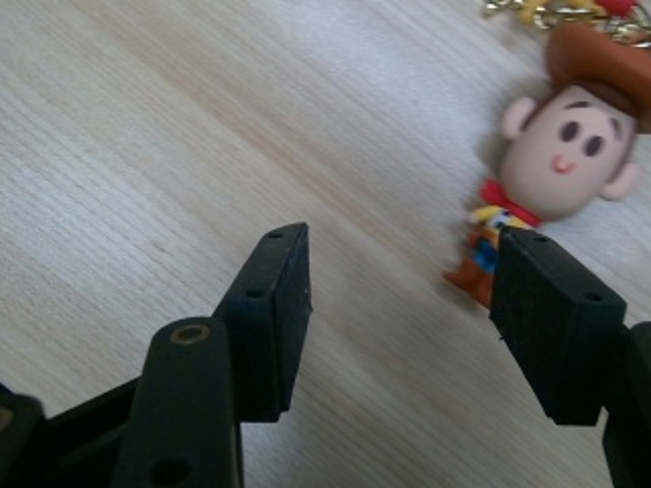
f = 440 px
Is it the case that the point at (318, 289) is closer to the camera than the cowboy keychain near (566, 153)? No.
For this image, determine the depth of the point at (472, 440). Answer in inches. Looking through the camera, the point at (472, 440) is about 4.6 inches away.
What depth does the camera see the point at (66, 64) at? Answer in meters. Looking through the camera, the point at (66, 64) is about 0.130 meters away.
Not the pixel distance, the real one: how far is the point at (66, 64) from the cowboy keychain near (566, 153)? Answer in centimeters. The Euclidean distance from the point at (66, 64) to the cowboy keychain near (566, 153) measures 13.6 centimeters.
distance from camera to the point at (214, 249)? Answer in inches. The distance between the lens and the point at (214, 249) is 4.9 inches.
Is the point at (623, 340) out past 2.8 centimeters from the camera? Yes.
